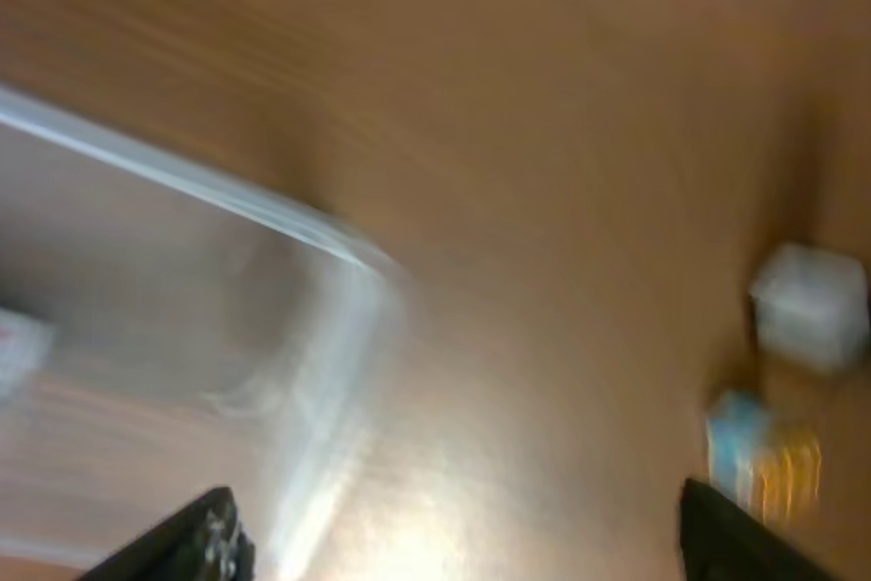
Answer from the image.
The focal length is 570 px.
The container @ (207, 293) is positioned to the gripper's left.
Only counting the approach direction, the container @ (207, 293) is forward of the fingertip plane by seventeen centimetres.
